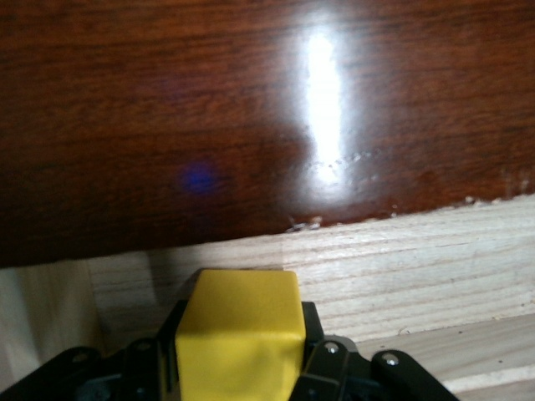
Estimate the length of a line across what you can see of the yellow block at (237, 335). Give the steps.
Real span: about 4.7 cm
Opposite edges: (176, 335), (305, 335)
Span in the image = 305 - 176 = 129 px
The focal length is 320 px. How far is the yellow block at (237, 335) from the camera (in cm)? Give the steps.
Distance = focal length * real span / span in the image = 320 * 4.7 / 129 = 11.7 cm
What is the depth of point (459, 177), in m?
0.084
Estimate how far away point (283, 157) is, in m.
0.078
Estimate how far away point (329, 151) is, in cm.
7.9
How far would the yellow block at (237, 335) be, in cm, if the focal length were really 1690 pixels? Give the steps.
Distance = focal length * real span / span in the image = 1690 * 4.7 / 129 = 61.6 cm
